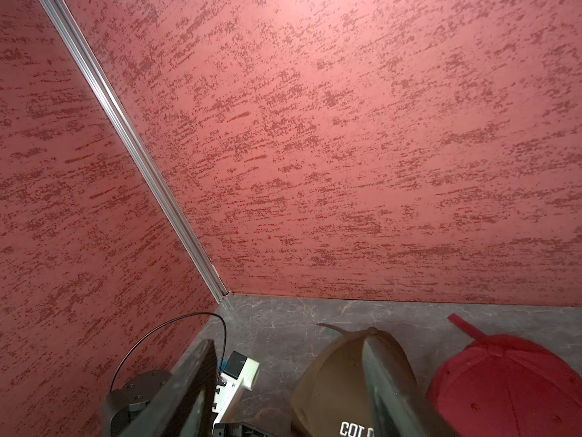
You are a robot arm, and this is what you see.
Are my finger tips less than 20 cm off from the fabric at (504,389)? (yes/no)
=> No
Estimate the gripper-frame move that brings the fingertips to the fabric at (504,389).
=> Right: 23.5 cm, down: 19.6 cm, forward: 10.3 cm
